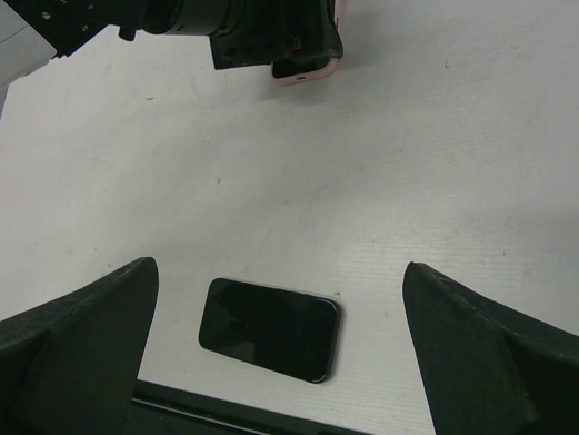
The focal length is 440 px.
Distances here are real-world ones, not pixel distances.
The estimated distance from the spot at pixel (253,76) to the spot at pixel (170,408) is 366 millimetres.
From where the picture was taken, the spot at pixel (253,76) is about 490 millimetres away.
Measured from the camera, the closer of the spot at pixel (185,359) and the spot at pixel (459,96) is the spot at pixel (459,96).
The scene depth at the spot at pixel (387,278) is 363 millimetres.
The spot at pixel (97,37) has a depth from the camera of 679 millimetres.
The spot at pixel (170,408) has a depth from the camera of 446 millimetres.
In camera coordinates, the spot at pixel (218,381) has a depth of 422 millimetres.
